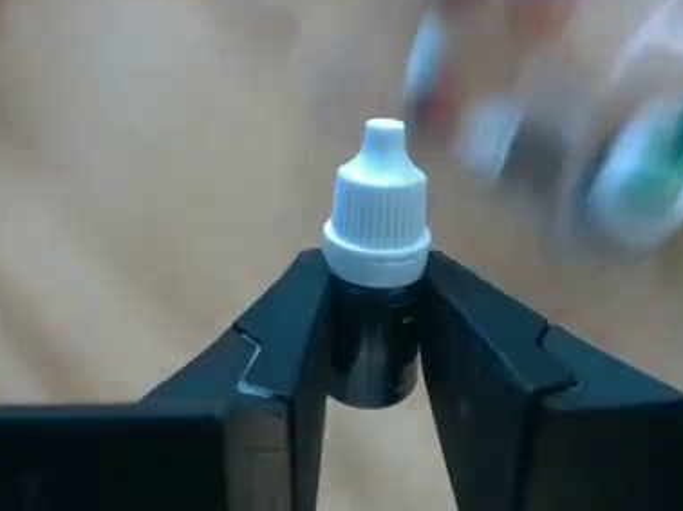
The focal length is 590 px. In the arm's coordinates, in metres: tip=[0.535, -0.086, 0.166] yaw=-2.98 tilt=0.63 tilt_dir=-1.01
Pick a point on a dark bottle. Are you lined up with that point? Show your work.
Dark bottle: at (374, 269)
Where the gripper would land if lowered straight down: (386, 286)
Gap right in the image: about 0.001 m
Gap up in the image: about 0.001 m
Image right, in the arm's axes = (cos(yaw), sin(yaw)) = (cos(-2.98), sin(-2.98)) = (-0.987, -0.161)
Image up, in the arm's axes = (-sin(yaw), cos(yaw)) = (0.161, -0.987)
Move = gap right * image right + gap up * image up = 0.001 * (-0.987, -0.161) + 0.001 * (0.161, -0.987) = (-0.001, -0.001) m
New position = tip + move = (0.535, -0.086) + (-0.001, -0.001) = (0.534, -0.087) m
Distance to move = sqrt((-0.001)^2 + (-0.001)^2) = 0.001 m
Lined up (within 0.02 m)? 0.001 < 0.02, so yes
